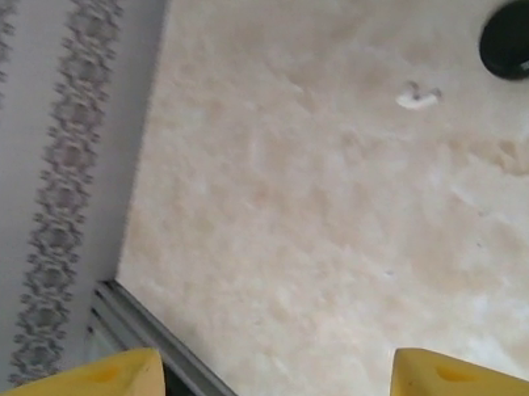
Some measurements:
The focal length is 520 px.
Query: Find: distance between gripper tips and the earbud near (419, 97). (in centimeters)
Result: 30.9
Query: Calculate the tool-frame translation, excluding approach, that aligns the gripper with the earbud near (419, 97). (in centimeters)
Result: 10.4 right, 3.6 down
